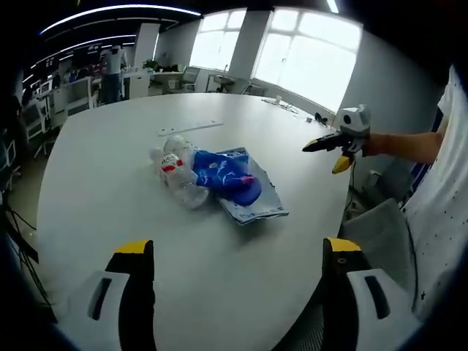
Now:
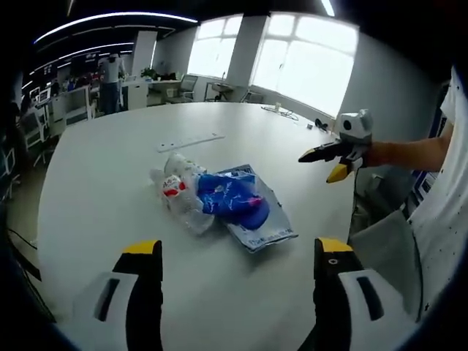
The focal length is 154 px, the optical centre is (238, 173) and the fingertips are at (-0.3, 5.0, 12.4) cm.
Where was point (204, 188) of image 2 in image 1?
[199, 164]
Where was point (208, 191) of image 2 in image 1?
[202, 167]
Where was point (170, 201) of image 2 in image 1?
[168, 176]
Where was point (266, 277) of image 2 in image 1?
[258, 251]
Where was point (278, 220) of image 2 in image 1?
[270, 199]
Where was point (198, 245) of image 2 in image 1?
[193, 218]
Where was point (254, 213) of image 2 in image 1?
[246, 191]
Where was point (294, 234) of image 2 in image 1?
[284, 212]
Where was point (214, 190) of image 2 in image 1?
[209, 166]
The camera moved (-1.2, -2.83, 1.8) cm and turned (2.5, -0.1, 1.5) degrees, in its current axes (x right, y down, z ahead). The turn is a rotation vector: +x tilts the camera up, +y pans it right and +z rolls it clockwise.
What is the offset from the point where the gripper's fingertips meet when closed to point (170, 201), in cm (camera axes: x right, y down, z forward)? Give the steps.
Same point in image 1: (168, 176)
Lens distortion: too large to triangulate
Estimated depth ≈ 25.0 cm
Right of the camera ≈ -11.9 cm
Down from the camera ≈ 4.8 cm
Offset = (right, down, depth) − fingertips = (-11.9, 4.8, 25.0) − (-0.3, 5.0, 12.4) = (-11.6, -0.2, 12.6) cm
Between the fingers? no
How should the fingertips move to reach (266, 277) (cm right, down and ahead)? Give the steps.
Same point in image 1: (258, 251)
Lens distortion: too large to triangulate
Estimated depth ≈ 21.1 cm
Right of the camera ≈ 4.7 cm
Down from the camera ≈ 17.2 cm
Offset = (right, down, depth) − fingertips = (4.7, 17.2, 21.1) − (-0.3, 5.0, 12.4) = (5.0, 12.2, 8.7) cm
Between the fingers? no
